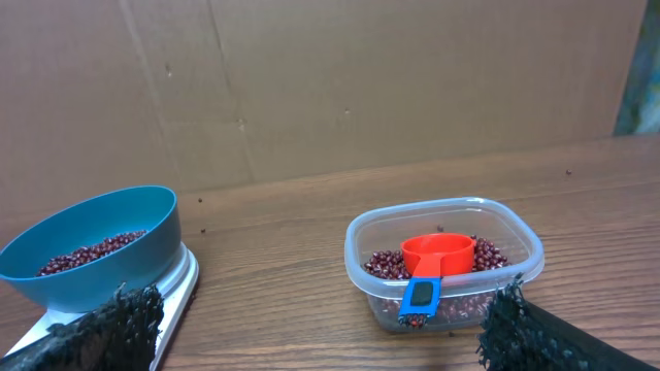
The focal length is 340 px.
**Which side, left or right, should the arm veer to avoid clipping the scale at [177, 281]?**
Right

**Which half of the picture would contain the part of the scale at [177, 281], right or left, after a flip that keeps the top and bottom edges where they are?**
Right

